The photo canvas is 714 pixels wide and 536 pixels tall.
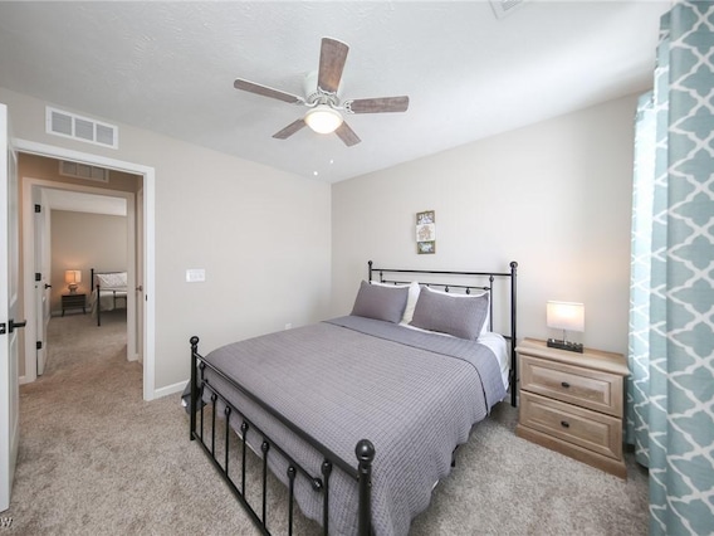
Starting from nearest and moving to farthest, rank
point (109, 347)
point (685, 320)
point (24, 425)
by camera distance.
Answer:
point (685, 320), point (24, 425), point (109, 347)

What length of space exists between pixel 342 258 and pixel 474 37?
3.09m

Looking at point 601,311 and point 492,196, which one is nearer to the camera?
point 601,311

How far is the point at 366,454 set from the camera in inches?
34.6

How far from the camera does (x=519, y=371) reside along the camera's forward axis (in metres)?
2.23

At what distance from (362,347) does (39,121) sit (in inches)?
121

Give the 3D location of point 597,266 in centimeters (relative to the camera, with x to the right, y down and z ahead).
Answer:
(190, -1, 230)

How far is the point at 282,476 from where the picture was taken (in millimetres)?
1271

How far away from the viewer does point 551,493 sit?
168cm

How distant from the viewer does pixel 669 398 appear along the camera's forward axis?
3.91 ft

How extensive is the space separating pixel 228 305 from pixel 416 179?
2720mm

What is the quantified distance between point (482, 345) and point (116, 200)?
7067 mm

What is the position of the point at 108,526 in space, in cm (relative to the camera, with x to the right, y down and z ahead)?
(-127, 132, 134)

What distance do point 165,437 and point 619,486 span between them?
10.0ft

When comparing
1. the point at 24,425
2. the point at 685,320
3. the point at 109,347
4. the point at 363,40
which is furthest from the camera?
the point at 109,347

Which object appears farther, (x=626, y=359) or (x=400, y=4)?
(x=626, y=359)

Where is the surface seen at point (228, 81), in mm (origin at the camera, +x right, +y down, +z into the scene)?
(-904, -1293, 1871)

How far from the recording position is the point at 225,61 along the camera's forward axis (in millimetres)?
1680

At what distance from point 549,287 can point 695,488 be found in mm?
1613

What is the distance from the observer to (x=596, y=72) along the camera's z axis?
1.92m

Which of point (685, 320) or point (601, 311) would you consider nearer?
point (685, 320)

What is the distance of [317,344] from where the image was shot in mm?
2210

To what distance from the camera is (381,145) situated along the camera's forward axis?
2.98m
